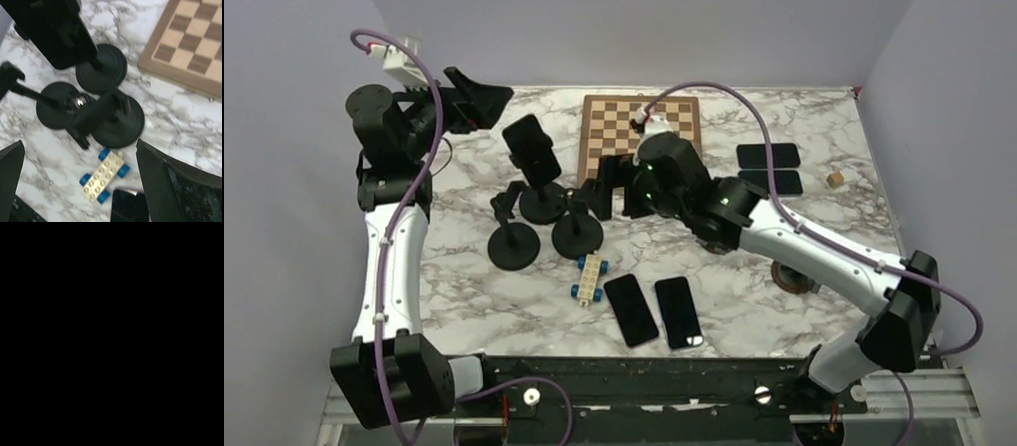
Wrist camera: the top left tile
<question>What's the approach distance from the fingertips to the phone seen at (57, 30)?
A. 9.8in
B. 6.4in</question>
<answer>B</answer>
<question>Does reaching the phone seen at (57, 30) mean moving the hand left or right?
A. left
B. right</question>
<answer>A</answer>
